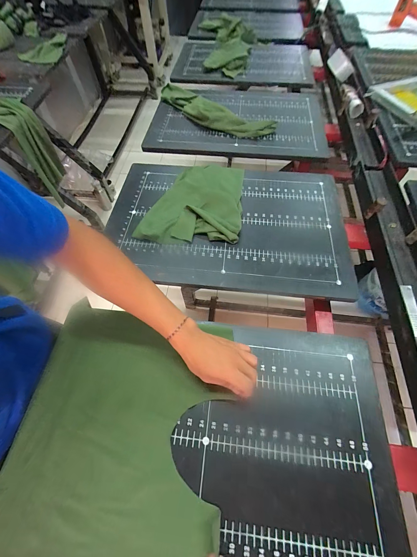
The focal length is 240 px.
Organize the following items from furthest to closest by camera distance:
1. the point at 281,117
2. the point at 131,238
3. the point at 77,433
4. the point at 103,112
the point at 103,112 > the point at 281,117 > the point at 131,238 > the point at 77,433

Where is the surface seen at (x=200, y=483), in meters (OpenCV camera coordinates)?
(-0.012, 0.307, 0.354)

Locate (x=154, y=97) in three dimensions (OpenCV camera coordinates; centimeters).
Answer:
(-52.6, -178.0, 231.9)

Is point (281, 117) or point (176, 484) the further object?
point (281, 117)

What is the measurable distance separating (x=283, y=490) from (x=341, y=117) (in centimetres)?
100.0

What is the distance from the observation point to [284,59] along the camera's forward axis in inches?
42.53

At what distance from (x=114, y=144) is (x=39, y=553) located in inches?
99.37

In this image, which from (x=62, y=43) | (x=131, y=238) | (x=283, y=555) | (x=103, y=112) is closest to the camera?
(x=283, y=555)

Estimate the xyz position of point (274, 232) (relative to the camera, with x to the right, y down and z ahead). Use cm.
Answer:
(16.6, -11.5, 59.1)

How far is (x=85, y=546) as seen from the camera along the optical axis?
0.33 m

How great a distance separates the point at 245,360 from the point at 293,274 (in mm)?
233

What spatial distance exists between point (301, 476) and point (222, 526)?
132 millimetres

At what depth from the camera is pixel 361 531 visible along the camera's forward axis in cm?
32.7

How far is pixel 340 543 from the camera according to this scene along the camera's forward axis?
322mm

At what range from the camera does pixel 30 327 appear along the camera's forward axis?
1.519 feet

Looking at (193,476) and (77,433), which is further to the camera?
(77,433)

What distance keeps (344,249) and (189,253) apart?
369 millimetres

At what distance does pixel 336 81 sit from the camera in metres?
0.94

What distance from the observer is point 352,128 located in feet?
2.63

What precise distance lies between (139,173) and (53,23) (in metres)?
1.31

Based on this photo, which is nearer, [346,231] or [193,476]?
[193,476]

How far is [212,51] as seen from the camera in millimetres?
1033

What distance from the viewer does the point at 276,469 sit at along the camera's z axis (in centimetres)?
36.1
